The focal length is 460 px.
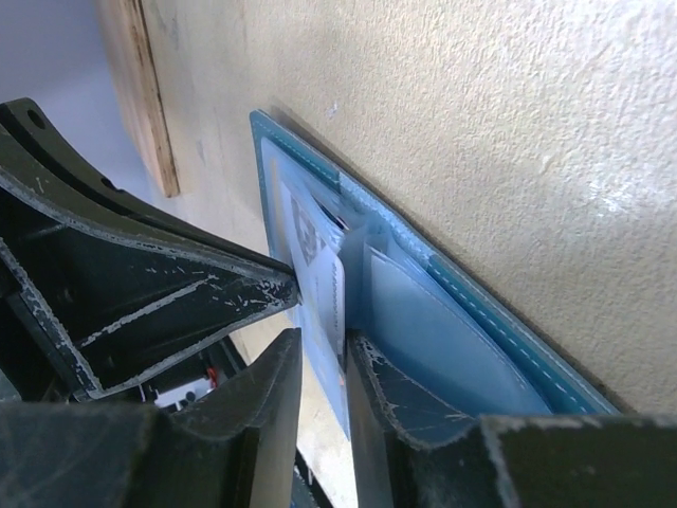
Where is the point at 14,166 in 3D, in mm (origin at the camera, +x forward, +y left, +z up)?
(132, 96, 26)

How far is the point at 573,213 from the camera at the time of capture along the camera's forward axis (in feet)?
0.262

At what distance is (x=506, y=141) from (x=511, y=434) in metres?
0.069

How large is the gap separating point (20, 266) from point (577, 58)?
153mm

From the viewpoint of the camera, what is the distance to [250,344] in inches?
13.60

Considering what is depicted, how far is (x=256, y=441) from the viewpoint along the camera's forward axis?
0.054 metres

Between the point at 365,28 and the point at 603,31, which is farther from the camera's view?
the point at 365,28

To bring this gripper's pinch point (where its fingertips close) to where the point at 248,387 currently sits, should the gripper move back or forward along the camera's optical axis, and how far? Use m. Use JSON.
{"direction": "back", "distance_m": 0.058}

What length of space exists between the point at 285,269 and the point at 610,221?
0.125 metres

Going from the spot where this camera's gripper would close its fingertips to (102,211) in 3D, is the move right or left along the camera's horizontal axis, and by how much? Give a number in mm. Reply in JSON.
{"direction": "left", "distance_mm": 74}

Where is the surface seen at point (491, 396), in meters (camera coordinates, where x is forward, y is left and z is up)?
(0.102, -0.034, -0.032)

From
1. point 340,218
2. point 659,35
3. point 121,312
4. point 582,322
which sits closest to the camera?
point 659,35

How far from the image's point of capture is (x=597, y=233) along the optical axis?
7.7 centimetres

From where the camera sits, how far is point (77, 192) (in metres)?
0.150

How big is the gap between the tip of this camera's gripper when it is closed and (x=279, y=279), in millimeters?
39

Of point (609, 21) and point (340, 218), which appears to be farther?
point (340, 218)

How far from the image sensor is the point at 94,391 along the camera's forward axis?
0.523 feet

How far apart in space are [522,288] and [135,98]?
0.409 metres

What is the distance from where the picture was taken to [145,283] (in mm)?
163

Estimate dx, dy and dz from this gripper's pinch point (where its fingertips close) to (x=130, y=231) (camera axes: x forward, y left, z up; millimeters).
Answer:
(3, 64, 36)

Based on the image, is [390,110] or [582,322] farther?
[390,110]

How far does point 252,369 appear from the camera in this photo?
10.1 cm

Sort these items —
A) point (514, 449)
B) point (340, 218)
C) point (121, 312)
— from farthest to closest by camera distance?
point (121, 312)
point (340, 218)
point (514, 449)

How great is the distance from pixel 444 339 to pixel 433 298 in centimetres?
1.0

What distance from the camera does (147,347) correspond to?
171mm

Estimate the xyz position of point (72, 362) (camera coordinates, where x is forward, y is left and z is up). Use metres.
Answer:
(0.154, 0.091, -0.037)
